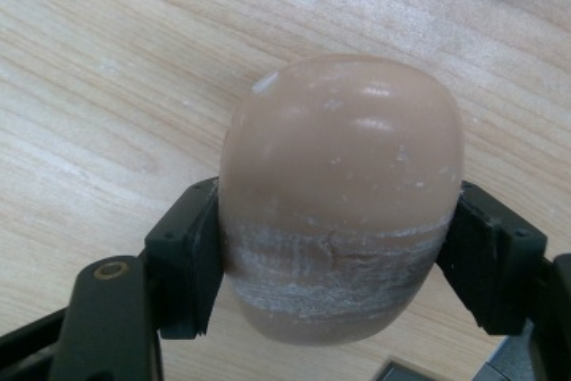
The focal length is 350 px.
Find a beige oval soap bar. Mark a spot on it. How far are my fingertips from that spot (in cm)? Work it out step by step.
Where the fingertips would meet: at (337, 216), depth ≈ 11.2 cm
Beige oval soap bar: at (341, 154), depth ≈ 7.0 cm
Forward = object depth − fingertip depth = 7.0 − 11.2 = -4.2 cm
Right of the fingertips ≈ -0.2 cm
Down from the fingertips ≈ -1.6 cm
Straight-line distance = √(forward² + right² + down²) = √((-4.2)² + (-0.2)² + (-1.6)²) = 4.5 cm
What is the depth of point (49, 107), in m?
0.11
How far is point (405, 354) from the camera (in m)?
0.14
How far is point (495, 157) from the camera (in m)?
0.12
